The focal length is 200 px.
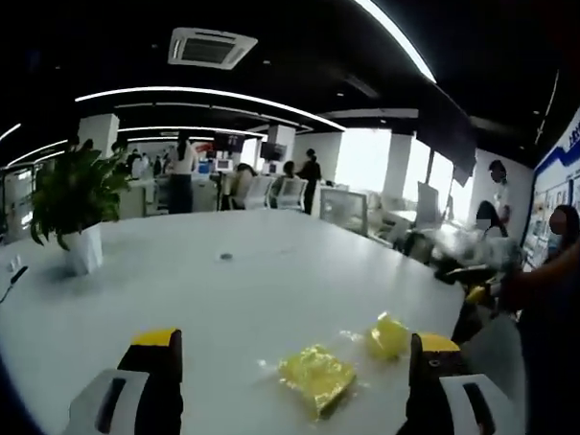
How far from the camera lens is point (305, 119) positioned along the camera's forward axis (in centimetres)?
475.9

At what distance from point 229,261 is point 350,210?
122.7 centimetres

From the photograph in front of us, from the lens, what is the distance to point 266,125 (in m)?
5.451

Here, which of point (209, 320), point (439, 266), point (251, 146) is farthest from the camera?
point (251, 146)

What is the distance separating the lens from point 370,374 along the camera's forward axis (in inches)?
9.02

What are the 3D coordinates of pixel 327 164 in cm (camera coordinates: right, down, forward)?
(92.5, -134.1, 491.5)

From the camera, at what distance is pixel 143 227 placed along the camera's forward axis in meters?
0.622

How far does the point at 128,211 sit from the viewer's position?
7.461 ft

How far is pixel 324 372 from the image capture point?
0.669 feet

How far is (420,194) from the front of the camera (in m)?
0.808

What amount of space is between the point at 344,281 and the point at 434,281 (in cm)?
37.0

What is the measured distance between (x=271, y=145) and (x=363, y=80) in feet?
6.272

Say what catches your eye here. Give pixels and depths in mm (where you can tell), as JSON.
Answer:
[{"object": "potted plant", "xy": [75, 204]}, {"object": "white table", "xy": [237, 285], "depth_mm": 427}, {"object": "small dark disc", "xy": [226, 257], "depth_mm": 541}, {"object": "smaller block", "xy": [388, 335], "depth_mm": 274}, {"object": "larger block", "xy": [316, 376], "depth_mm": 197}]

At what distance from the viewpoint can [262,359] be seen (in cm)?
24.7

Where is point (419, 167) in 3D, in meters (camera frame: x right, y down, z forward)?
(2.427, -1.008, 3.200)

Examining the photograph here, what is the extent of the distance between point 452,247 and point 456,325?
0.455m

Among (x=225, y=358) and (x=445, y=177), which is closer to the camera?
(x=225, y=358)

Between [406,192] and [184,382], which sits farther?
[406,192]
